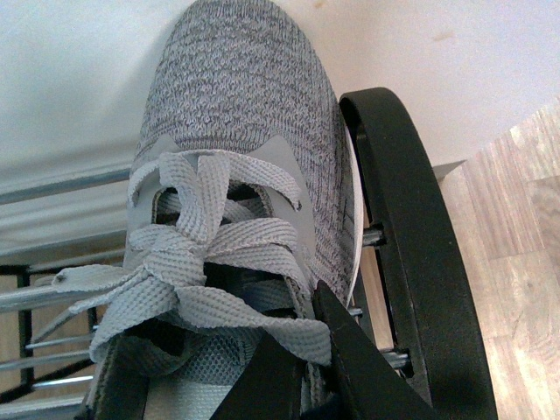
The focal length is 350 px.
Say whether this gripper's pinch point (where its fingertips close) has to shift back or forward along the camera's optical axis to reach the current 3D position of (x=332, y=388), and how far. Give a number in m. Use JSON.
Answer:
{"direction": "back", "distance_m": 0.027}

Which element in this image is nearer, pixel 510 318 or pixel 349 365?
pixel 349 365

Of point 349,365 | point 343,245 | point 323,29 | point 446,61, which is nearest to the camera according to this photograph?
point 349,365

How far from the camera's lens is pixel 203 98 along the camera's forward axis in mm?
123

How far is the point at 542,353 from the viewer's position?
613mm

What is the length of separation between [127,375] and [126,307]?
0.022 metres

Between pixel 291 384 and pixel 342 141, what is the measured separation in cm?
10.3

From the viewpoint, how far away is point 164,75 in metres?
0.137

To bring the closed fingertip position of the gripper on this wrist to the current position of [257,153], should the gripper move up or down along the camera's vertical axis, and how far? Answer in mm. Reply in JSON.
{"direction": "up", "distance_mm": 42}

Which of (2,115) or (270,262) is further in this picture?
(2,115)

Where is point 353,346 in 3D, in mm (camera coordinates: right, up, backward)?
(15, -27, -70)

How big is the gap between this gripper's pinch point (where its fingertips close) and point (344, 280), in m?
0.021

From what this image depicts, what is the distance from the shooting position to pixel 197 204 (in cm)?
7.7

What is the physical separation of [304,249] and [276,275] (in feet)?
0.059

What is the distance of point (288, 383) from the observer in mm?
62

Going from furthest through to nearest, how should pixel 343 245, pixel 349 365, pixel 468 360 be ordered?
pixel 343 245 → pixel 468 360 → pixel 349 365

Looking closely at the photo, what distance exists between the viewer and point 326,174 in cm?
12.6

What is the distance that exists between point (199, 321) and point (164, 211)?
0.104 ft

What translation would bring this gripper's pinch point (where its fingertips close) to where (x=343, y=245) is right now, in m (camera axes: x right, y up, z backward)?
(0.014, 0.012, -0.020)

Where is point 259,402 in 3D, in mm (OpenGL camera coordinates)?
(-4, -32, -58)

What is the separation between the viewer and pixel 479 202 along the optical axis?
2.200 feet

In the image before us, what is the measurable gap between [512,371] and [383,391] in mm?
718

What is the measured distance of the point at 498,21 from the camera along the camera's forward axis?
0.707 ft

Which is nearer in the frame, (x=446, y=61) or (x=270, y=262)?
(x=270, y=262)

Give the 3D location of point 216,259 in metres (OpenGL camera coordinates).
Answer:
(-0.014, -0.010, -0.078)

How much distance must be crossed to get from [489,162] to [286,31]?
672 millimetres

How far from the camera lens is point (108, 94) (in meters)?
0.208
